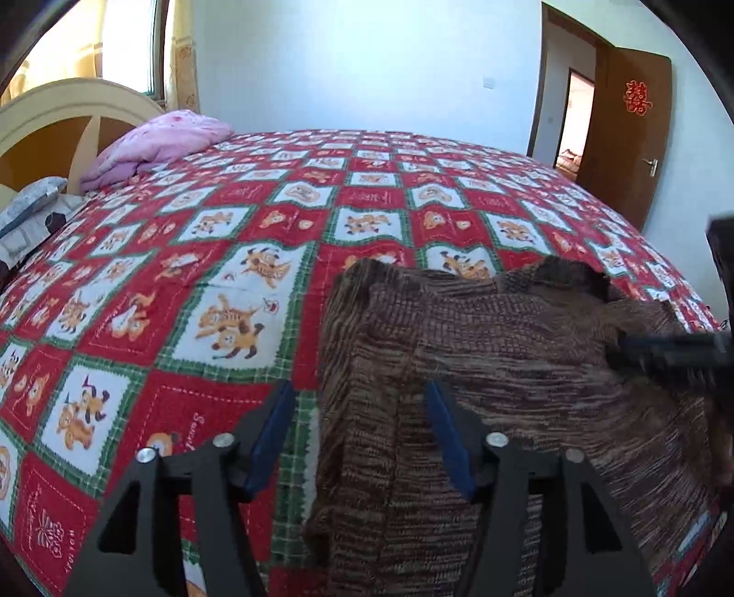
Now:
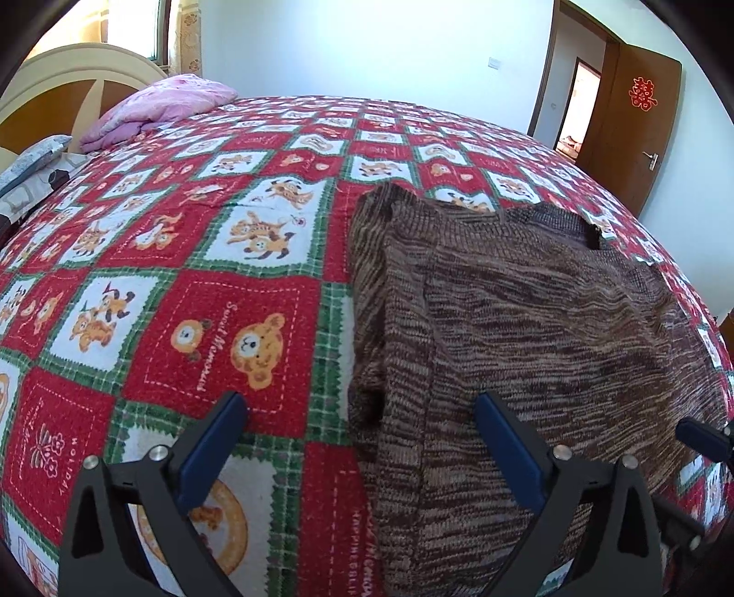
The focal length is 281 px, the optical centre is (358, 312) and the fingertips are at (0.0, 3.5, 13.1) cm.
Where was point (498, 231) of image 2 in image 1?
[494, 307]
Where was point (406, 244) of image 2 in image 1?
[380, 348]
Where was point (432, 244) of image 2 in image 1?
[411, 346]
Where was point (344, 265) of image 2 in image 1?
[315, 366]
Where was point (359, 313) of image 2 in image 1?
[323, 440]
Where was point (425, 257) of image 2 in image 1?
[400, 367]
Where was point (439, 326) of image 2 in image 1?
[412, 453]
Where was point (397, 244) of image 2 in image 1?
[369, 351]
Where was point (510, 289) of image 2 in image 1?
[500, 397]
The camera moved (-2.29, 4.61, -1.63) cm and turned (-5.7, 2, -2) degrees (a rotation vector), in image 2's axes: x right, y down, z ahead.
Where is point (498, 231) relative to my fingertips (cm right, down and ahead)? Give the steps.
Match in image 1: (494, 307)
Lens distortion: too large to triangulate
Depth by eye ≈ 19.8 cm
Right of the camera ≈ 11.2 cm
Down from the camera ≈ -6.5 cm
Offset = (right, down, depth) − fingertips = (11.2, -6.5, 19.8) − (0.0, 3.5, 13.1) = (11.2, -10.0, 6.7) cm
Between the fingers? no
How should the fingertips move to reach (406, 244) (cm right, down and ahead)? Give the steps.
Match in image 1: (380, 348)
Lens distortion: small
Without the rotation = (380, 348) rotated by (5.7, -2, 2) degrees = (369, 320)
Shift in y = 320 − 244 = 76 px
Pixels from centre = 320 − 312 = 8 px
Depth = (focal length × move down − pixels from centre × move ahead) ÷ shift = (281 × 4.61 − 8 × (-1.63)) ÷ 76 = (1295.41 − (-13.04)) ÷ 76 = 1308.45 ÷ 76 = 17.2 cm
Right of the camera ≈ 3.0 cm
Down from the camera ≈ -4.3 cm
Offset = (right, down, depth) − fingertips = (3.0, -4.3, 17.2) − (0.0, 3.5, 13.1) = (3.0, -7.8, 4.1) cm
Between the fingers? no
